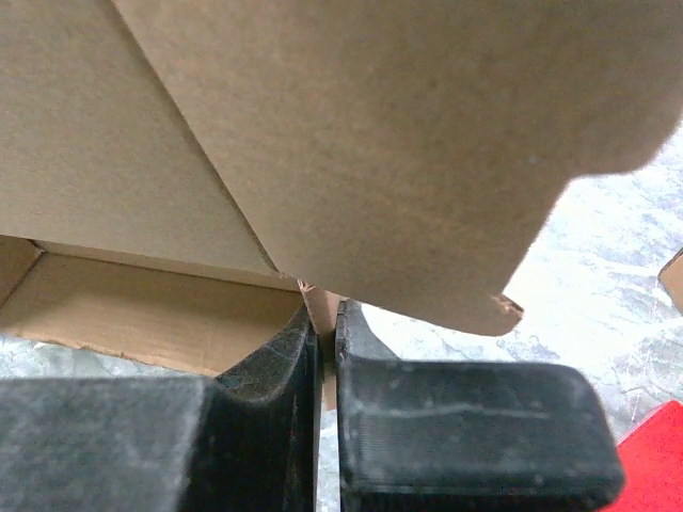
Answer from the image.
the spot at pixel (27, 261) observed depth (mm): 209
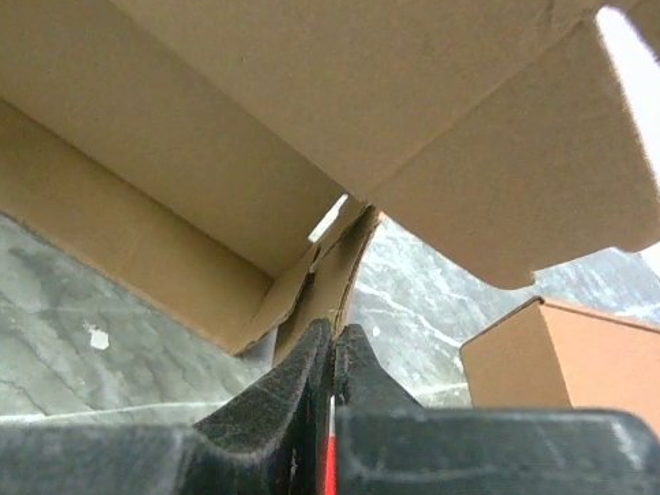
the spot at pixel (432, 8) observed depth (mm): 105
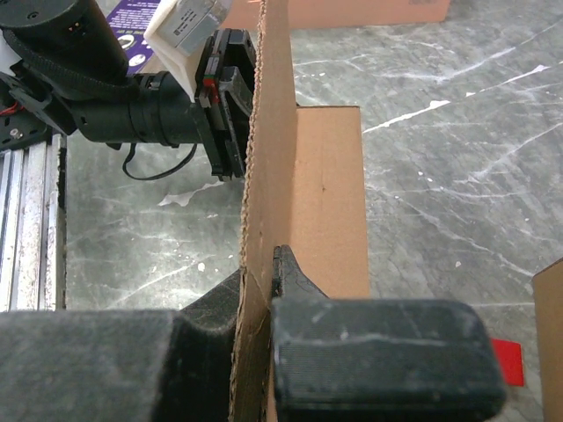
the spot at pixel (25, 147) observed depth (mm): 430
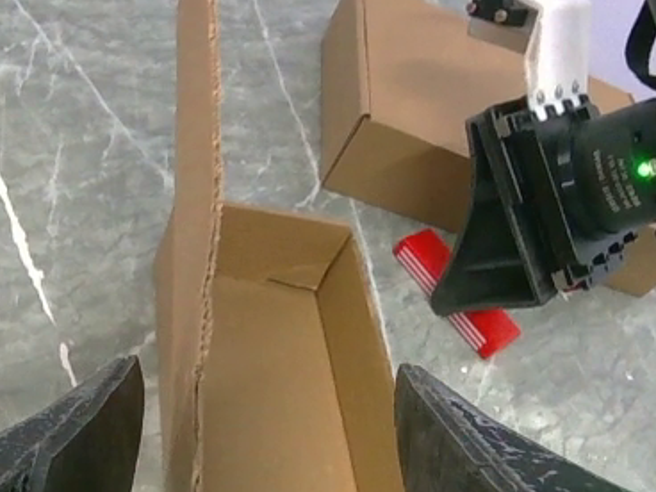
the spot at pixel (27, 459) observed depth (mm): 92
